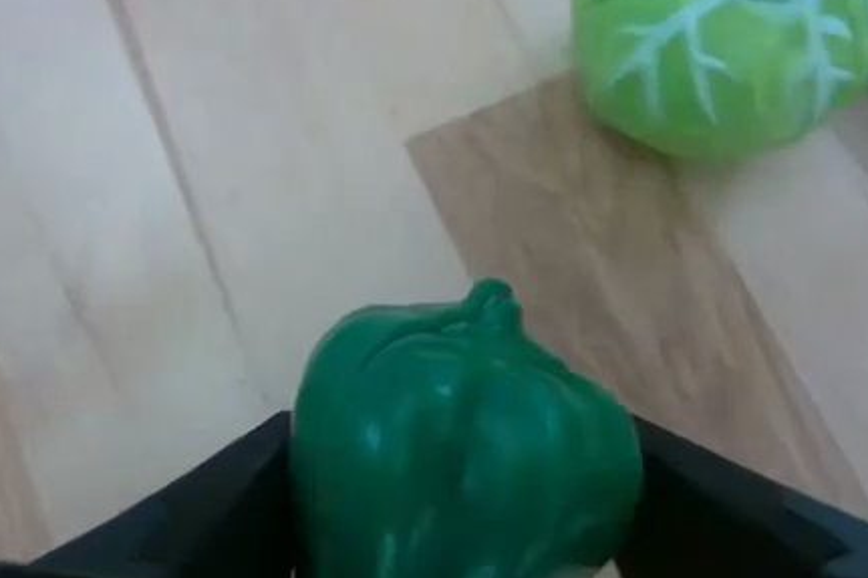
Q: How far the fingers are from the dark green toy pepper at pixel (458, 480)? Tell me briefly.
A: 3.6 cm, roughly.
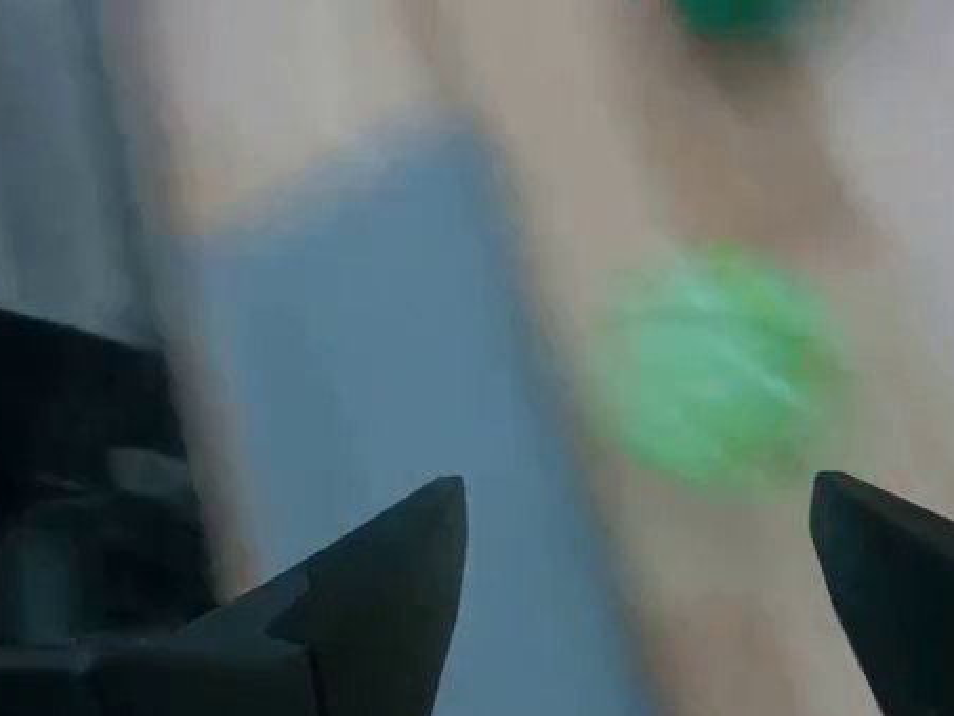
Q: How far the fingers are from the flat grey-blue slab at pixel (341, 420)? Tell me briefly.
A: 13.2 cm, roughly.
